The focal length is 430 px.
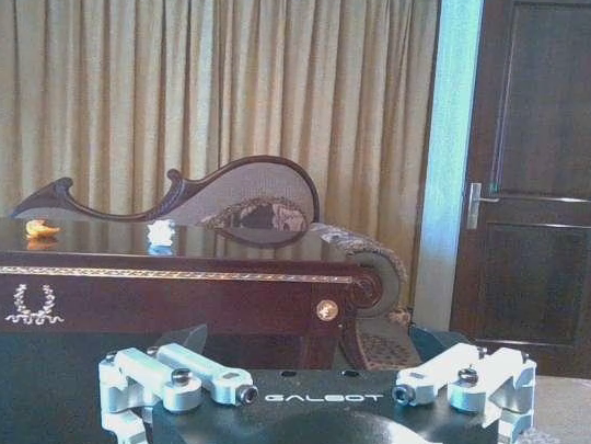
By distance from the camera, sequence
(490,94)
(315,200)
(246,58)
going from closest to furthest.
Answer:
(490,94), (315,200), (246,58)

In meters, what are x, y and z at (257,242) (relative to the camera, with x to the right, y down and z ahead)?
(-0.088, 0.049, 1.003)

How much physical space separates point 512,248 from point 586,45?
3.440 ft

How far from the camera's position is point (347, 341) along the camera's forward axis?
158.7 centimetres

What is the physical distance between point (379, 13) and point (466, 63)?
3.257 feet

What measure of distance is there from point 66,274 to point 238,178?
163.4 centimetres

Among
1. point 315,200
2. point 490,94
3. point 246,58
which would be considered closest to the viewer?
point 490,94

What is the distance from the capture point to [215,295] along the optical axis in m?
0.798

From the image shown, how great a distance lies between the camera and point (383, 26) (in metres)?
3.002

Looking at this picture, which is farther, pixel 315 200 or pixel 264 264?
pixel 315 200

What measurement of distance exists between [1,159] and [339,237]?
2233mm

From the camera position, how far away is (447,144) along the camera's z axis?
2449mm

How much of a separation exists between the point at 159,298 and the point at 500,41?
2121 mm

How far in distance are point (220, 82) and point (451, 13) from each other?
144.8 cm

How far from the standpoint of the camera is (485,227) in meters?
2.210

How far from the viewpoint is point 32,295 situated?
746 mm

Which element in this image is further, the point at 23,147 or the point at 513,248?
the point at 23,147

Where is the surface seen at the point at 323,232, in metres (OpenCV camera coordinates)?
(0.132, 0.053, 2.035)

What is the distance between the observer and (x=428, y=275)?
2.575m

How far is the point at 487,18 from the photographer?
2130 mm

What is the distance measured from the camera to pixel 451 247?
2.319 m

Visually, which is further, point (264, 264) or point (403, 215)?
point (403, 215)

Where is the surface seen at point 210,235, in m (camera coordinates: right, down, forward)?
(-0.210, 0.033, 1.061)
